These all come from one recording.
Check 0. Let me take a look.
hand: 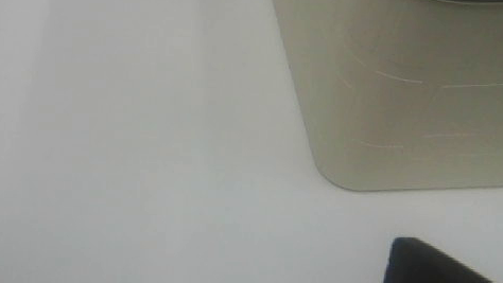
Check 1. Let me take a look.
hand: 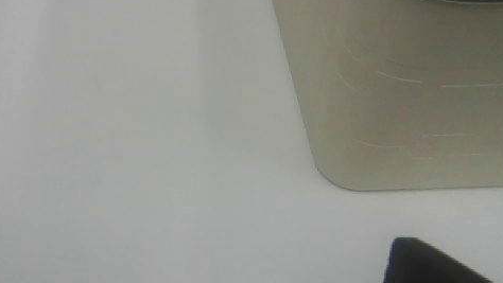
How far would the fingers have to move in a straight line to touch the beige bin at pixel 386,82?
Roughly 9.5 inches.
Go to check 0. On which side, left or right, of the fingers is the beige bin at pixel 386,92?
I'd say right.
